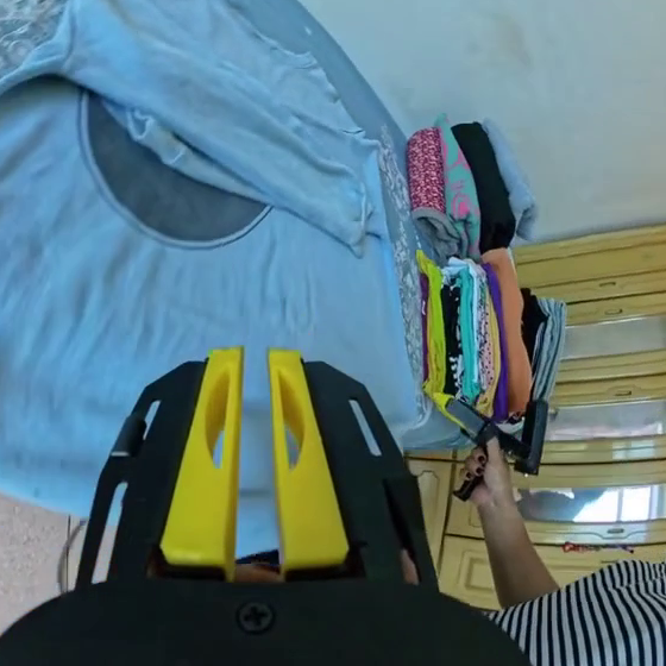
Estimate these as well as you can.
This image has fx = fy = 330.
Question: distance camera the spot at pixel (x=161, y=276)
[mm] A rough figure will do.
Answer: 358

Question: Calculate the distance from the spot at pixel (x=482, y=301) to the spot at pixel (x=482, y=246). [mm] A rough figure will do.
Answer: 364

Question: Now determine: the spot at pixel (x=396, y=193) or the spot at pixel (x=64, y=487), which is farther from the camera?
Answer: spot at pixel (x=396, y=193)

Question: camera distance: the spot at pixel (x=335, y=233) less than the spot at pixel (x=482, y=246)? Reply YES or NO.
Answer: YES.

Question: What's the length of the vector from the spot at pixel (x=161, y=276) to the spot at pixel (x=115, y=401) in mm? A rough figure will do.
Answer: 158

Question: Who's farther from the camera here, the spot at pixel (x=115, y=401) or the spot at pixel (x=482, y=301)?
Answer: spot at pixel (x=482, y=301)

